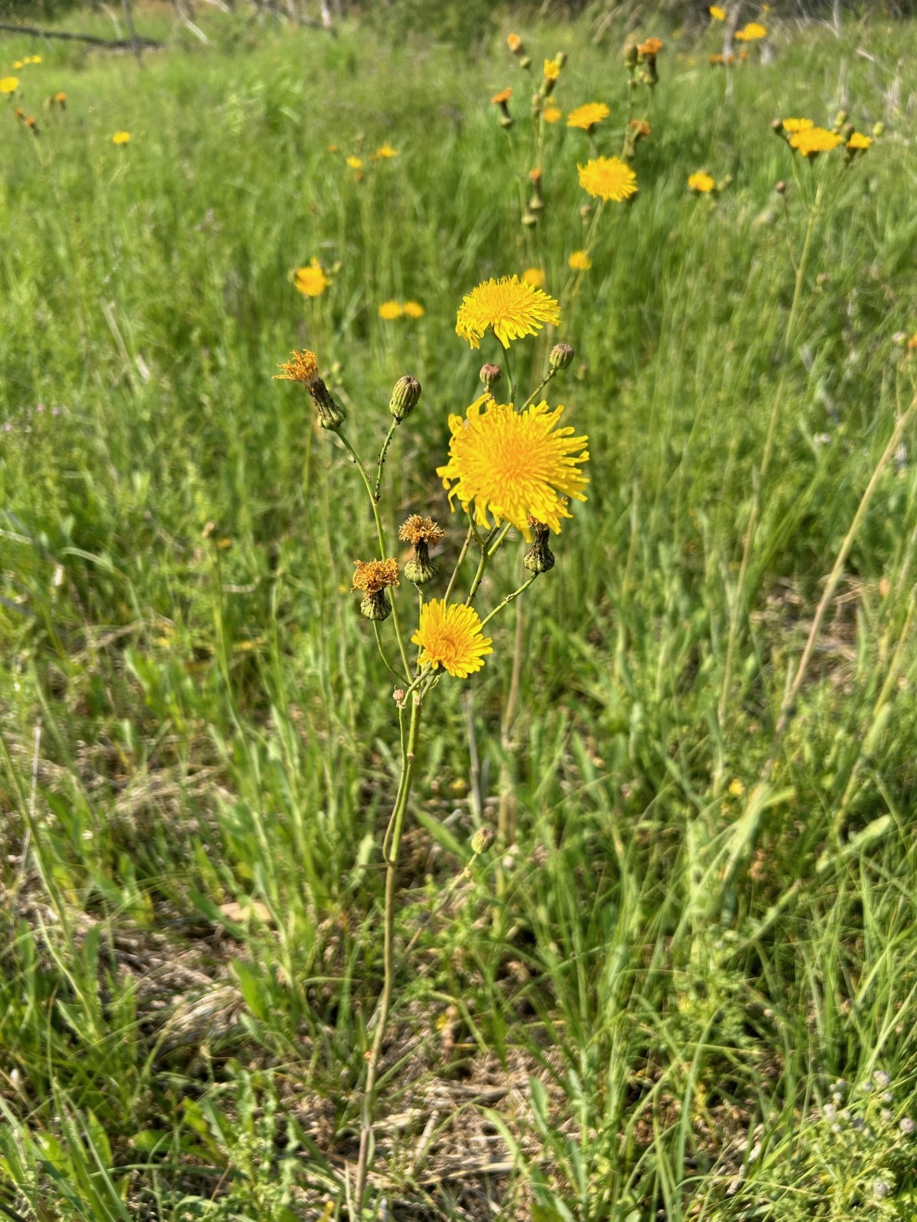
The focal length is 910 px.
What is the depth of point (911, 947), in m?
0.487
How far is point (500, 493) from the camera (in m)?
0.343
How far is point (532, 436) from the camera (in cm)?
35.1
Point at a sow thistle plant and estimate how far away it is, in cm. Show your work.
Pixel: (451, 621)
Opposite edges: (356, 1207), (510, 276)
Size in pixels = sqrt((510 - 356)^2 + (1207 - 276)^2) = 944 px
Real size: about 38.0 cm
Depth = focal length * real size / size in pixels = 910 * 38.0 / 944 = 36.6 cm
